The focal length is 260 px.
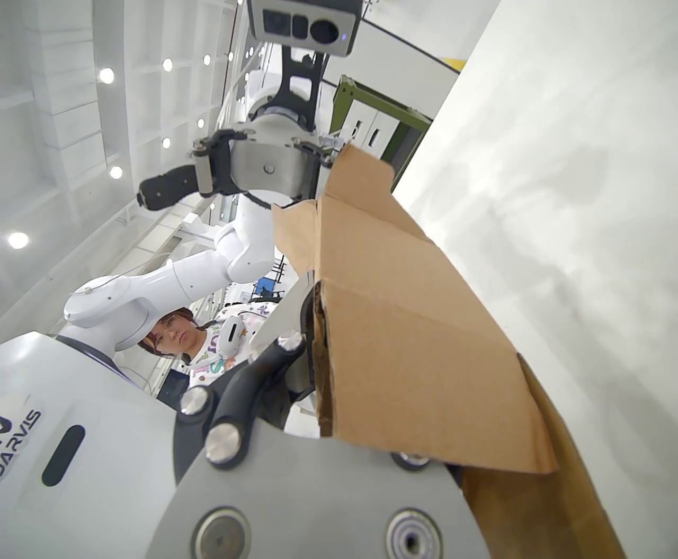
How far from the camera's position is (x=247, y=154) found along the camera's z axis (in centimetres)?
18.3

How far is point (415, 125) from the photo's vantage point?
0.76m

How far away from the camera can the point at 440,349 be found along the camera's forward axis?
0.252 feet

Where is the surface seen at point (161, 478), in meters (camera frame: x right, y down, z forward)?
(-0.248, 0.311, 0.332)

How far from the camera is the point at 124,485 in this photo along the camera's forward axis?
0.30 meters

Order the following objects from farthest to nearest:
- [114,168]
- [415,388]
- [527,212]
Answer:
[114,168]
[527,212]
[415,388]

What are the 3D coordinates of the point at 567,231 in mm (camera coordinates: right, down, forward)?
(188, -26, 191)

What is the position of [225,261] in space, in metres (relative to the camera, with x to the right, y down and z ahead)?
(-0.207, -0.005, 0.481)

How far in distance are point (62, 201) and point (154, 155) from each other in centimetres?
177.9

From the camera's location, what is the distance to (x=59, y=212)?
331.3 centimetres

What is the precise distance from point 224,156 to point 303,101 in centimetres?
10.0

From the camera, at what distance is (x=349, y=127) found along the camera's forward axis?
1399 mm

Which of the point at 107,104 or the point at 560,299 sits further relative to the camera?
the point at 107,104

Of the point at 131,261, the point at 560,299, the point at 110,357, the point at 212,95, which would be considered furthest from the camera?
the point at 212,95

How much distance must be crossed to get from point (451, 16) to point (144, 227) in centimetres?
566.3

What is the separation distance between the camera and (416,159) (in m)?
0.49

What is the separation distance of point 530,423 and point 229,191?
21.7cm

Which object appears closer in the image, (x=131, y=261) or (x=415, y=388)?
(x=415, y=388)

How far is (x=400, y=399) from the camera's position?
0.203 feet

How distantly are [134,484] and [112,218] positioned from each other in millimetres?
5227

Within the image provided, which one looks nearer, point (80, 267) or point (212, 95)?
point (80, 267)

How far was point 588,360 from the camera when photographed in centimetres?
15.5

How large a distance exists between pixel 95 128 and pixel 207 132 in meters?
2.48
